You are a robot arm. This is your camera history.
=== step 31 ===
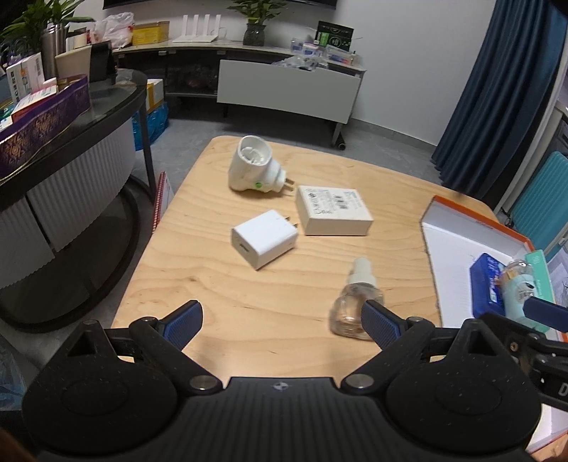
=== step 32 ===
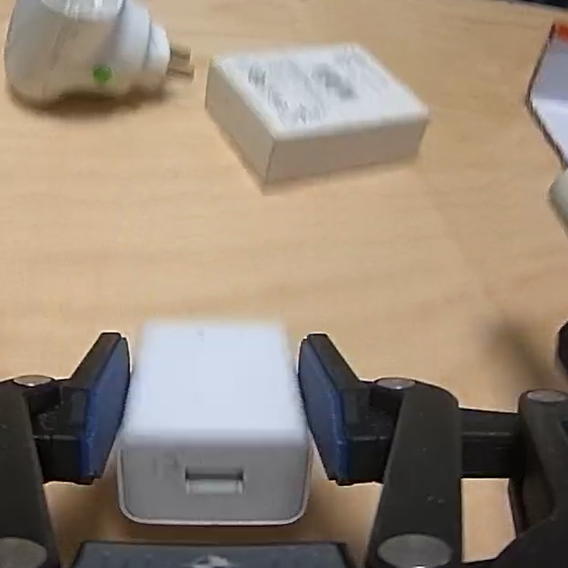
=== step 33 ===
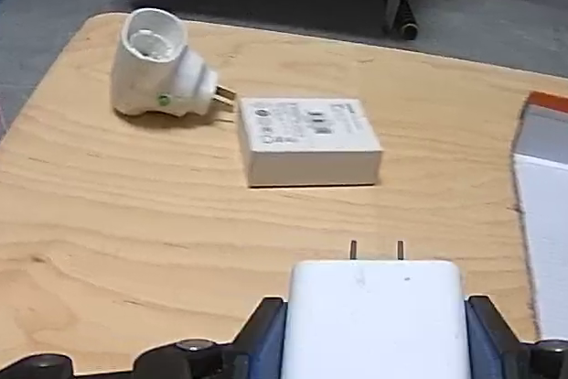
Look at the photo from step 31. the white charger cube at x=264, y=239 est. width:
5.3 centimetres.
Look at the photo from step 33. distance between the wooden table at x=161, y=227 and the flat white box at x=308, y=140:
9.0 centimetres.
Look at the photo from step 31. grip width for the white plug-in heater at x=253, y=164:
5.4 centimetres.
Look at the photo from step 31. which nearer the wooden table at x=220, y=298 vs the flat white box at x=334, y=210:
The wooden table.
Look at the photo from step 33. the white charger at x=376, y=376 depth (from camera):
12.0 centimetres.
